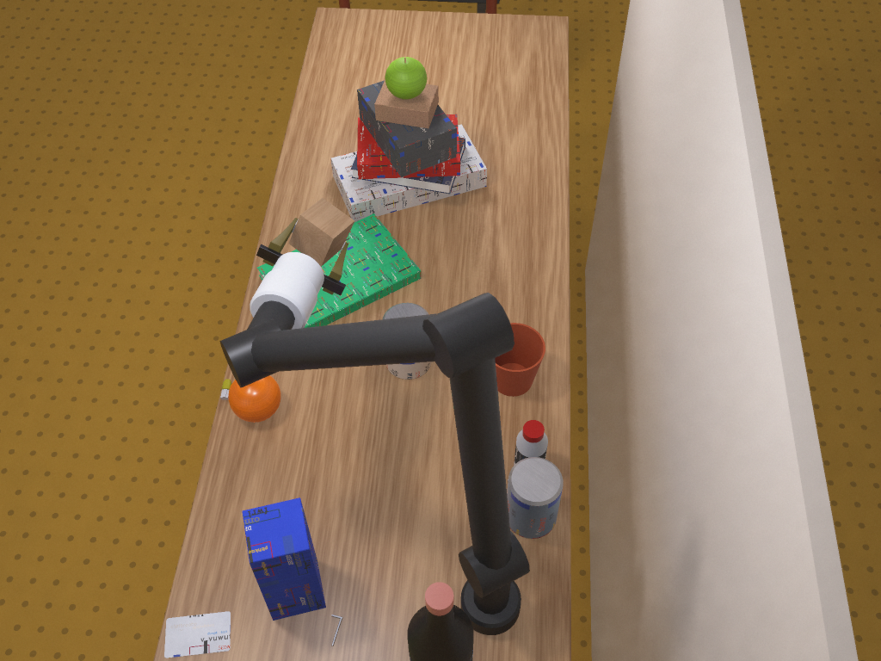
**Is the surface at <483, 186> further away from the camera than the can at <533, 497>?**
Yes.

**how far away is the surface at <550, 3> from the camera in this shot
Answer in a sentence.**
The depth is 11.6 feet.

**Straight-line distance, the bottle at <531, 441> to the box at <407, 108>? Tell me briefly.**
Estimated: 2.0 feet.

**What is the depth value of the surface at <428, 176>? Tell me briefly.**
About 5.6 feet.

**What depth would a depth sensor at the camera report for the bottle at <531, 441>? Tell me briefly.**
Estimated at 4.5 feet.

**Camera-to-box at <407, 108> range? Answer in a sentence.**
I'd estimate 5.3 feet.

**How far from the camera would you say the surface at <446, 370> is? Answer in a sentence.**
I'd say 3.0 feet.

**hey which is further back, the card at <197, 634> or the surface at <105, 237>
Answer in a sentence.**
The surface at <105, 237> lies farther out.

